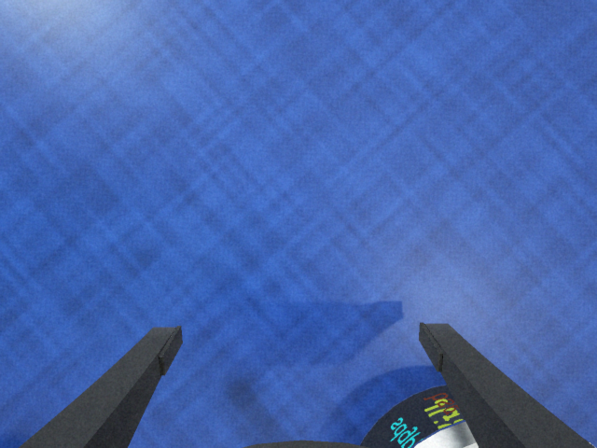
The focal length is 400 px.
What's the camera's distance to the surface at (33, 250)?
About 14.4 centimeters.
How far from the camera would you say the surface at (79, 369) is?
Depth: 14.2 centimeters.
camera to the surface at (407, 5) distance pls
Looks like 14.9 centimeters.
